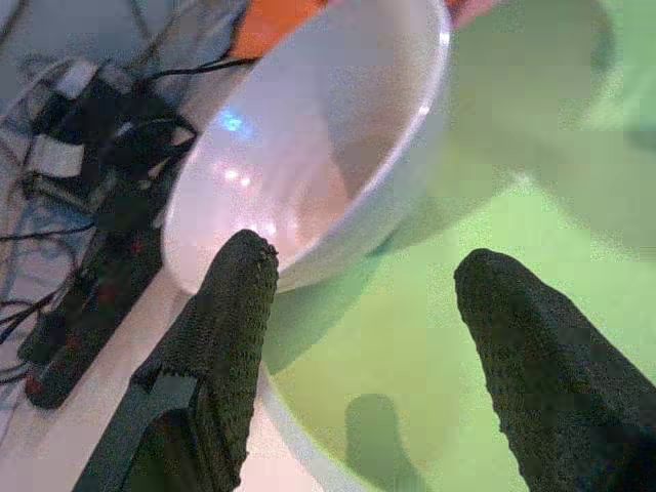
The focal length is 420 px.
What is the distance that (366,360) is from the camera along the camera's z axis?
163 millimetres

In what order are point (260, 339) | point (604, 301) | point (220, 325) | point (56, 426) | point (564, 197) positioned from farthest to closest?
point (56, 426), point (564, 197), point (604, 301), point (260, 339), point (220, 325)

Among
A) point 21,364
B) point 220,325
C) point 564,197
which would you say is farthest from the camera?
point 21,364

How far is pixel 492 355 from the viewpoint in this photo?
0.086m

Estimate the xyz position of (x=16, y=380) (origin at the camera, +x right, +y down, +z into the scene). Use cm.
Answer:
(-33.5, 14.7, 43.6)

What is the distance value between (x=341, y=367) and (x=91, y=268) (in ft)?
1.011

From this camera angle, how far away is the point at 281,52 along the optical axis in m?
0.228

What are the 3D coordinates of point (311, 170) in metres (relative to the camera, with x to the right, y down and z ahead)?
(-0.011, -0.043, 0.240)

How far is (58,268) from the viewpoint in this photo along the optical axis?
1.702ft

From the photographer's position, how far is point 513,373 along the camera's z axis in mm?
77

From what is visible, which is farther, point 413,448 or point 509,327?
point 413,448

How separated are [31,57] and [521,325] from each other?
2.206ft

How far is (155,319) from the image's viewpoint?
0.338 m

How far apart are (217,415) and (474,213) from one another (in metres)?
0.139

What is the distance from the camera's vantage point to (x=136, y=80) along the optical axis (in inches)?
19.03

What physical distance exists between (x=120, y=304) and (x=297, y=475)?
0.272 metres

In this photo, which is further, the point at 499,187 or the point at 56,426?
the point at 56,426

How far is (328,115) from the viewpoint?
0.233 m

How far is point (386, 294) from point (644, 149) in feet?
0.351

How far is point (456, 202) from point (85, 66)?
48.4cm

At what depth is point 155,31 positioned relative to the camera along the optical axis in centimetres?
50.5

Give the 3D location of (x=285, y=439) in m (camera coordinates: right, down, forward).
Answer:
(-0.020, 0.088, 0.184)

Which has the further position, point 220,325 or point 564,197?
point 564,197
